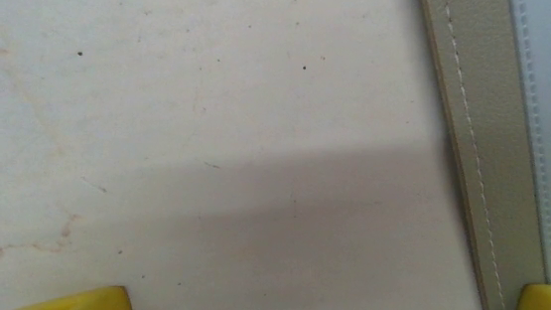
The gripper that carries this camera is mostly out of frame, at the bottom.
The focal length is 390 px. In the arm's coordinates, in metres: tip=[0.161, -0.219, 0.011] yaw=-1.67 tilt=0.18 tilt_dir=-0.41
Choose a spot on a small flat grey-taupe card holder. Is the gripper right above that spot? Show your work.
Small flat grey-taupe card holder: pixel (477, 138)
Spot straight below the gripper: (324, 303)
Offset right in the picture: about 0.030 m
Offset up in the picture: about 0.041 m
Picture right, in the arm's axes = (cos(yaw), sin(yaw)) = (cos(-1.67), sin(-1.67)) = (-0.099, -0.995)
Picture up, in the arm's axes = (-sin(yaw), cos(yaw)) = (0.995, -0.099)
Move = offset right * picture right + offset up * picture up = 0.030 * (-0.099, -0.995) + 0.041 * (0.995, -0.099) = (0.038, -0.034) m
Target = tip + move = (0.161, -0.219) + (0.038, -0.034) = (0.199, -0.253) m
Distance to move = sqrt(0.038^2 + (-0.034)^2) = 0.051 m
Lined up (within 0.02 m)? 0.051 >= 0.02, so no
